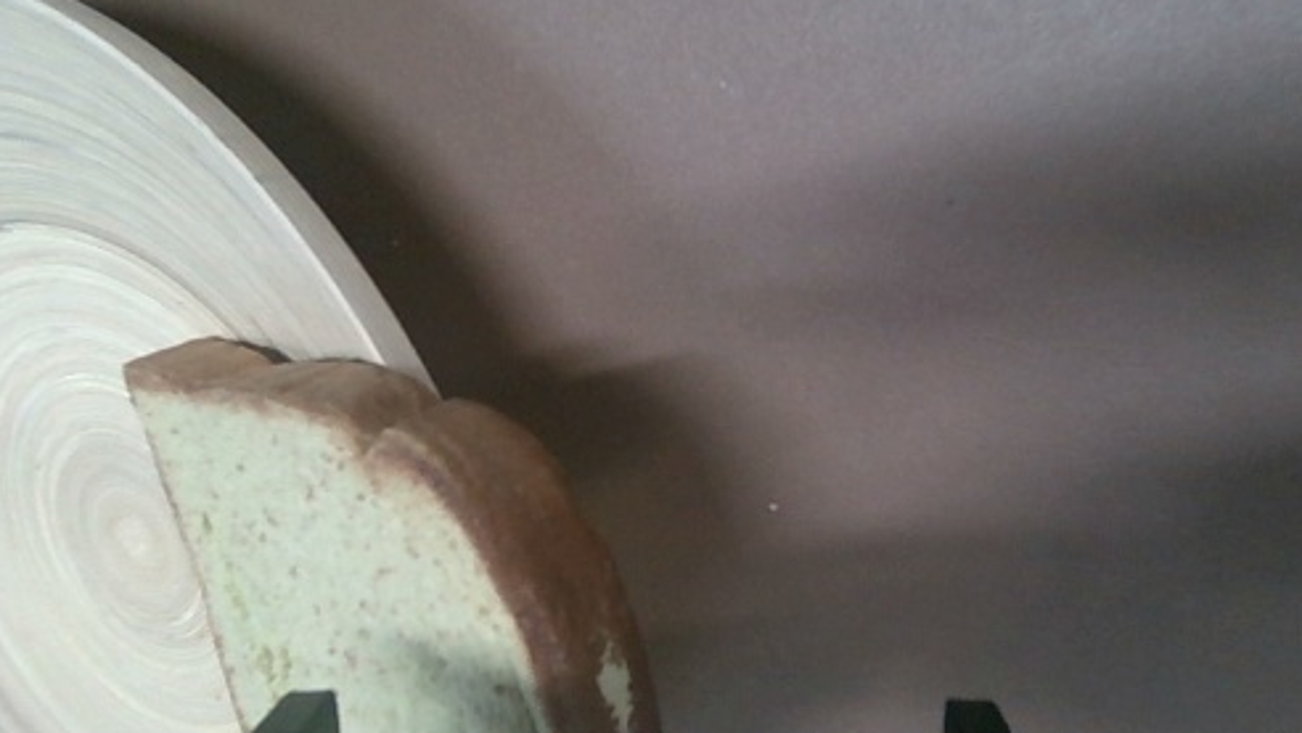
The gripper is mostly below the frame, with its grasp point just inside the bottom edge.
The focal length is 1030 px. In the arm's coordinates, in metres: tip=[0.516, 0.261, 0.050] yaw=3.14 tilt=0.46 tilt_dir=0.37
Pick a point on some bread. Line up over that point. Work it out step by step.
Bread: at (398, 554)
Spot straight below the gripper: (651, 726)
Offset right in the image ≈ -0.041 m
Offset up in the image ≈ 0.026 m
Image right, in the arm's axes = (cos(yaw), sin(yaw)) = (cos(3.14), sin(3.14)) = (-1.000, 0.002)
Image up, in the arm's axes = (-sin(yaw), cos(yaw)) = (-0.002, -1.000)
Move = offset right × image right + offset up × image up = -0.041 × (-1.000, 0.002) + 0.026 × (-0.002, -1.000) = (0.041, -0.026) m
Target = tip + move = (0.516, 0.261) + (0.041, -0.026) = (0.557, 0.235) m
Length of the move = √(0.041² + (-0.026)²) = 0.049 m
Lined up before the move (within 0.02 m)? 0.049 ≥ 0.02, so no
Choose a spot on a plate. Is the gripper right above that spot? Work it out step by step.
Plate: at (72, 215)
Spot straight below the gripper: (651, 726)
Offset right in the image ≈ -0.172 m
Offset up in the image ≈ 0.069 m
Image right, in the arm's axes = (cos(yaw), sin(yaw)) = (cos(3.14), sin(3.14)) = (-1.000, 0.002)
Image up, in the arm's axes = (-sin(yaw), cos(yaw)) = (-0.002, -1.000)
Move = offset right × image right + offset up × image up = -0.172 × (-1.000, 0.002) + 0.069 × (-0.002, -1.000) = (0.172, -0.069) m
Target = tip + move = (0.516, 0.261) + (0.172, -0.069) = (0.688, 0.192) m
Length of the move = √(0.172² + (-0.069)²) = 0.185 m
Lined up (within 0.02 m)? 0.185 ≥ 0.02, so no
